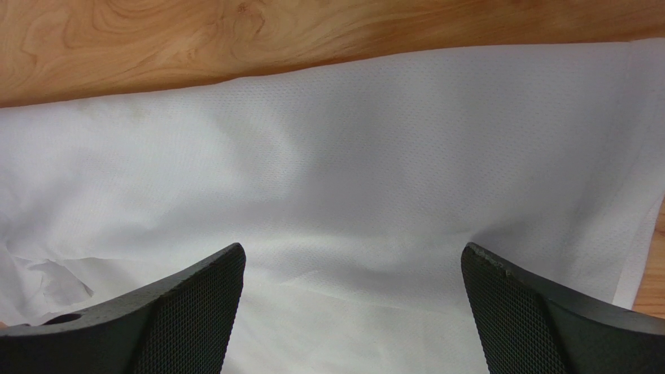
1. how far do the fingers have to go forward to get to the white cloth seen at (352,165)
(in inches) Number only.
1.1
